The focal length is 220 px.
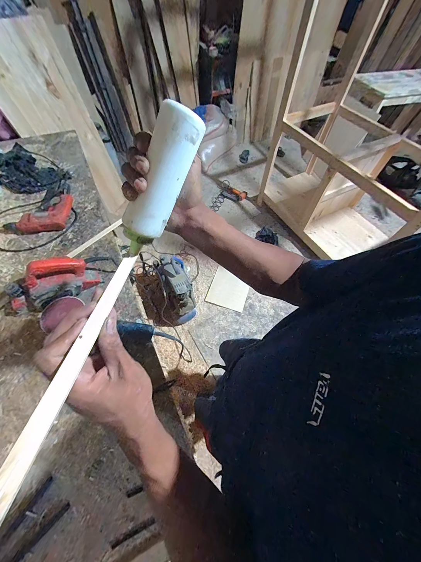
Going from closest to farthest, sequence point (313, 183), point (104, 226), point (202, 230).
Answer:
point (202, 230) < point (104, 226) < point (313, 183)

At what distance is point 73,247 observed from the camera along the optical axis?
2.821ft

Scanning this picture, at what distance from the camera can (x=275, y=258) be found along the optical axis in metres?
0.37

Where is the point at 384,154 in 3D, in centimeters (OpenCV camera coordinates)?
(118.5, -86.4, 148.2)

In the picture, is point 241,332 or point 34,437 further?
point 241,332

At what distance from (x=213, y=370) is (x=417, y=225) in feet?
4.60

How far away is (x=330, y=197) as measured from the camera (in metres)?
1.63

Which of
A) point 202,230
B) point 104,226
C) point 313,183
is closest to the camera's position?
point 202,230

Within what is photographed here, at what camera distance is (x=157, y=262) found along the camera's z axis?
4.872 feet

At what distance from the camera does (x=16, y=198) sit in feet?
3.20

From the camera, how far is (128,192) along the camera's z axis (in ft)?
0.88

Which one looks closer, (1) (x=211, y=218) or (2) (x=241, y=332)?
(1) (x=211, y=218)

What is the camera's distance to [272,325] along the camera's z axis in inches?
61.70

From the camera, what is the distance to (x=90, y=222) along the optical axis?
0.93m

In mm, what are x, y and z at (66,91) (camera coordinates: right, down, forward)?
(-1004, -1322, 1519)

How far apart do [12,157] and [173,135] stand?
1.26 metres

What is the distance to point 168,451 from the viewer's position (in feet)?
0.84

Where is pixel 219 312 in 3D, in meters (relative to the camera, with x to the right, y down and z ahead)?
(0.064, 0.228, 1.595)

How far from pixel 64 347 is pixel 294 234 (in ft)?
6.72

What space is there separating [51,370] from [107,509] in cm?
53.4

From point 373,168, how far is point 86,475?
2154mm

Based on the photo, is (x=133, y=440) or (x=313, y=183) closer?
(x=133, y=440)

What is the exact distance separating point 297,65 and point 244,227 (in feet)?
3.61
